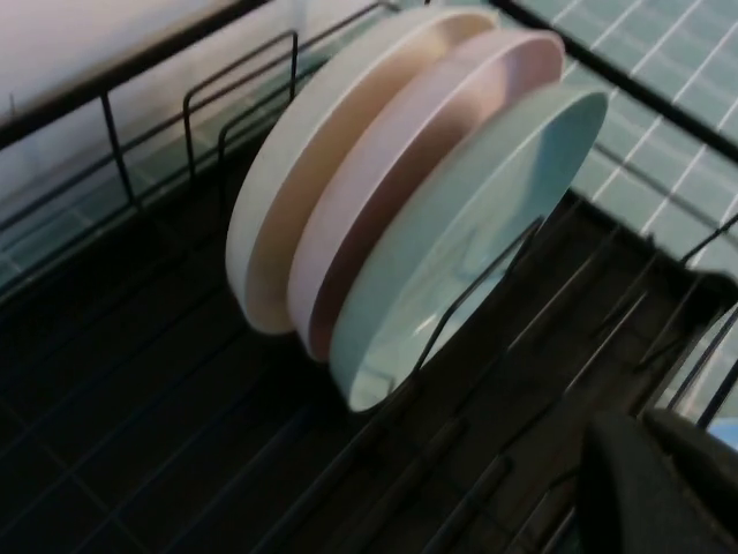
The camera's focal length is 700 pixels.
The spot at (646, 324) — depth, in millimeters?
The depth is 445 millimeters.
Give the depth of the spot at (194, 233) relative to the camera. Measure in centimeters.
It's roughly 43.1 centimeters from the lens.
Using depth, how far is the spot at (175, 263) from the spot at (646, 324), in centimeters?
Roughly 29.3 centimeters in a straight line.
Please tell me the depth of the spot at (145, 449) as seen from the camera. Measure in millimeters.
356 millimeters or so.
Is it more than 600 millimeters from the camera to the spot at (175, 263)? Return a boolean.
false
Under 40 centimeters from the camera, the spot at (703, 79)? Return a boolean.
false
